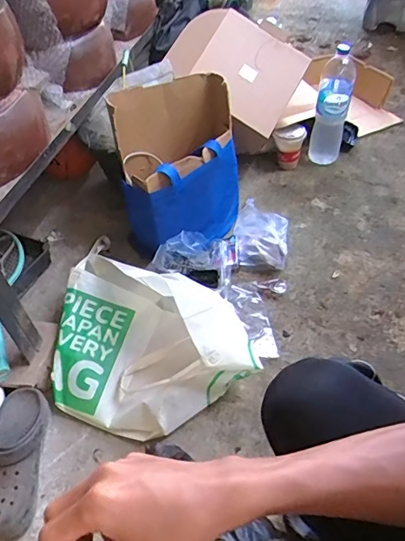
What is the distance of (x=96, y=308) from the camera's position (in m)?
0.92

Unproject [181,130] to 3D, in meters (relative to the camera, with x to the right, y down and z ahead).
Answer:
(-0.051, -0.341, 1.078)

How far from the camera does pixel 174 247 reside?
3.347ft

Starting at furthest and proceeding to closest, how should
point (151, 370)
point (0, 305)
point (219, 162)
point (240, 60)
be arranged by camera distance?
point (240, 60)
point (219, 162)
point (151, 370)
point (0, 305)

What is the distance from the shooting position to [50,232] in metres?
1.22

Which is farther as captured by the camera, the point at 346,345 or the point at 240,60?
the point at 240,60

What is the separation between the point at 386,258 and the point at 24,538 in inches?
35.44

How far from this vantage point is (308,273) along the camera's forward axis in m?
1.04

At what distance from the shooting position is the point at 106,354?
2.905 ft

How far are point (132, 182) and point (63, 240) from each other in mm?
343

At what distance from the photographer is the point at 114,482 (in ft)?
0.99

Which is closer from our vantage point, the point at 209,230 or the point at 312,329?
the point at 312,329

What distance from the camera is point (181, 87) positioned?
101.1cm

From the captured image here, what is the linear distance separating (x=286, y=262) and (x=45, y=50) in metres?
0.72

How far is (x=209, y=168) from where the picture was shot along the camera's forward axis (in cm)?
98.0

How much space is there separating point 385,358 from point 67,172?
0.95 meters

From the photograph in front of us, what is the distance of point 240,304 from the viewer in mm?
997

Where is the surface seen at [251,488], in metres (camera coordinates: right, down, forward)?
(0.033, 0.148, 0.312)

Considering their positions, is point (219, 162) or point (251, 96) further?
point (251, 96)

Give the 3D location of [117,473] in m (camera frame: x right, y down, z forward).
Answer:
(-0.058, 0.139, 0.311)

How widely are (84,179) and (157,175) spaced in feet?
1.41

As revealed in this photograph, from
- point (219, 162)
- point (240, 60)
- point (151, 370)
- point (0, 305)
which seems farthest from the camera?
point (240, 60)

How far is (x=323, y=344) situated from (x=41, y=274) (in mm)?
667
